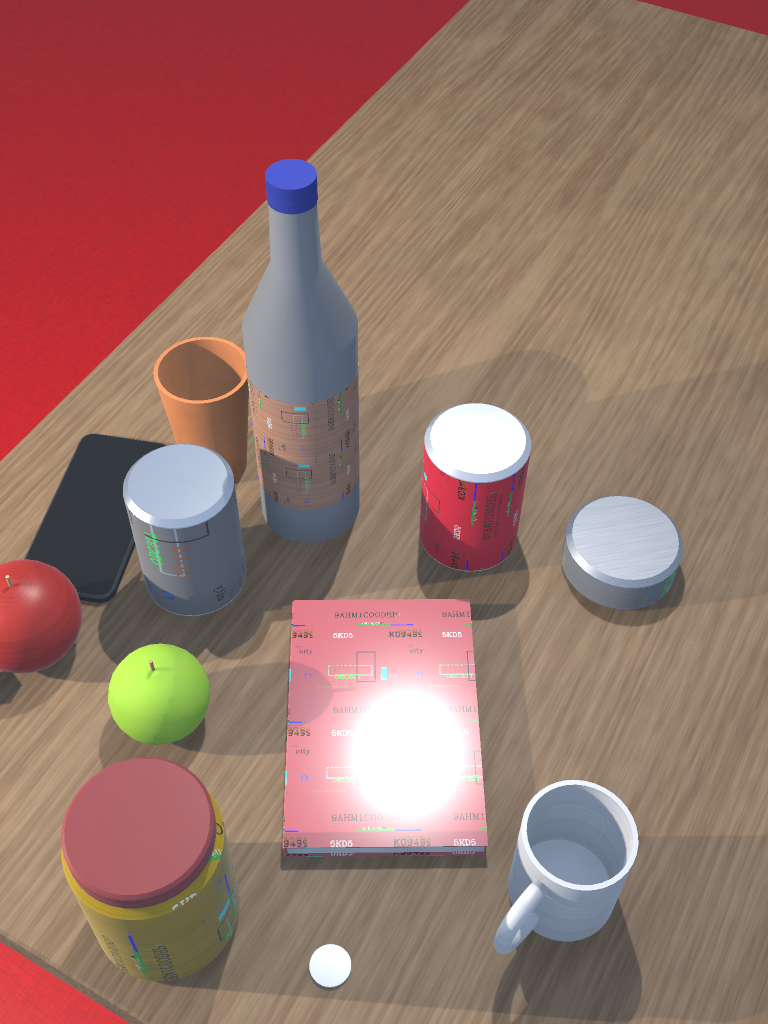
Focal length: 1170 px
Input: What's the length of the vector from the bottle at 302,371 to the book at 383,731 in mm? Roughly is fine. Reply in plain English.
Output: 241 millimeters or so.
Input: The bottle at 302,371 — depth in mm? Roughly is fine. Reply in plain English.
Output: It's about 750 millimeters away.
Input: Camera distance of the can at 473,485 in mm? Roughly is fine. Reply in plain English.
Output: 793 millimeters, roughly.
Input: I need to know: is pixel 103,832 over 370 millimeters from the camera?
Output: Yes.
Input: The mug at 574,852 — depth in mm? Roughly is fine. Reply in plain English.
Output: Around 733 millimeters.
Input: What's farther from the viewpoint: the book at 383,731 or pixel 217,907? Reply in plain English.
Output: the book at 383,731
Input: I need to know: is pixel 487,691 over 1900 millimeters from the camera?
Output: No.
